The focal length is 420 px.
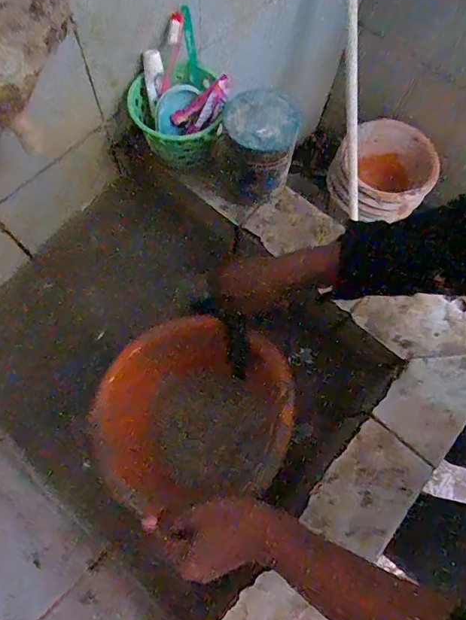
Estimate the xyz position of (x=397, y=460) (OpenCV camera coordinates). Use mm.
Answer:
(203, 185, 536)

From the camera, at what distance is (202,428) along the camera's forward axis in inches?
21.75

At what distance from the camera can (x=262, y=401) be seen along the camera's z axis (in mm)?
566

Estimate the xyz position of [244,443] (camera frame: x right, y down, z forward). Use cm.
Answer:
(1.4, 17.1, 55.1)

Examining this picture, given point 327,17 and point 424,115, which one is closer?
point 327,17

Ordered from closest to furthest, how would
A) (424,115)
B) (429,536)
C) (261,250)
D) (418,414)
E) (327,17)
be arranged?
(429,536) → (418,414) → (261,250) → (327,17) → (424,115)

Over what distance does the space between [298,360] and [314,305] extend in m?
0.08

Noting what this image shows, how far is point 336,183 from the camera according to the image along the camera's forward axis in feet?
3.52

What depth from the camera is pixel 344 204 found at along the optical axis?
3.676 feet

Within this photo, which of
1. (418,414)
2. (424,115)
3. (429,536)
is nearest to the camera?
(429,536)

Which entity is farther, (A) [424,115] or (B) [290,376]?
(A) [424,115]

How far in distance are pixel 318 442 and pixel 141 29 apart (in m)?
0.58

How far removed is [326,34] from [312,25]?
0.03 m

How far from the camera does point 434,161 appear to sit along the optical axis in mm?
1135

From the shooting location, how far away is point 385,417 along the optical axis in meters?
0.55

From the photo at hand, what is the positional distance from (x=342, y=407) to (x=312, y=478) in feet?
0.32

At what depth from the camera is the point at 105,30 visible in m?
0.50

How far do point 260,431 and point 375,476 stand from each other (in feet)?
0.49

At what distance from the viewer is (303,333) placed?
0.58 meters

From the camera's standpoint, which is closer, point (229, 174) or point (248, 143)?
point (248, 143)

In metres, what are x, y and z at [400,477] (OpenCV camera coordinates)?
(0.204, 0.203, 0.529)

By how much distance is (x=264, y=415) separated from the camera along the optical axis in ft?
1.84

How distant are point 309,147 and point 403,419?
69.1 cm
